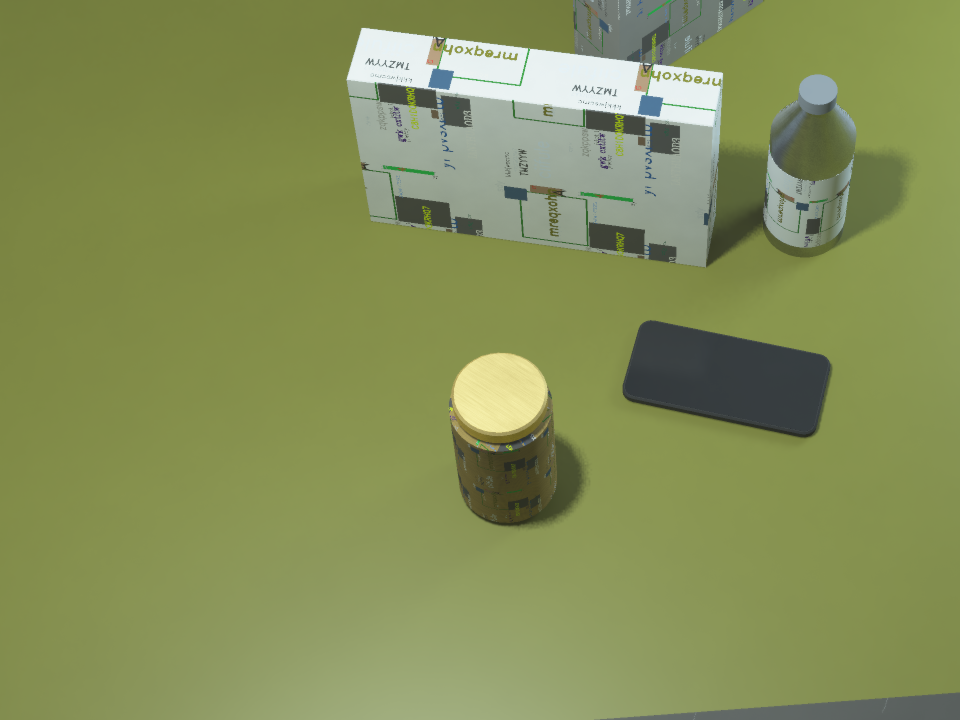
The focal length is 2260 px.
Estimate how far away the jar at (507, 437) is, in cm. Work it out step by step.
Actual size ≈ 7.7 cm
Edges: (453, 441), (554, 434)
Apparent size = sqrt((554 - 453)^2 + (441 - 434)^2) = 101 px
Distance from the camera = focal length * actual size / apparent size = 2260 * 7.7 / 101 = 172.3 cm
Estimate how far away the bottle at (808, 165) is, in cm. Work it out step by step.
Actual size ≈ 6.8 cm
Edges: (768, 160), (851, 171)
Apparent size = sqrt((851 - 768)^2 + (171 - 160)^2) = 84 px
Distance from the camera = focal length * actual size / apparent size = 2260 * 6.8 / 84 = 183.0 cm
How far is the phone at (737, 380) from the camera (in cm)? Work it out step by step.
Actual size ≈ 16.0 cm
Edges: (630, 357), (822, 398)
Apparent size = sqrt((822 - 630)^2 + (398 - 357)^2) = 196 px
Distance from the camera = focal length * actual size / apparent size = 2260 * 16.0 / 196 = 184.5 cm
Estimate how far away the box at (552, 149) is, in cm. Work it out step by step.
Actual size ≈ 29.7 cm
Edges: (354, 125), (717, 170)
Apparent size = sqrt((717 - 354)^2 + (170 - 125)^2) = 366 px
Distance from the camera = focal length * actual size / apparent size = 2260 * 29.7 / 366 = 183.4 cm
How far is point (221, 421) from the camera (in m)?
1.859
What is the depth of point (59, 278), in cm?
194.2
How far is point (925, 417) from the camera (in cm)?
182.2
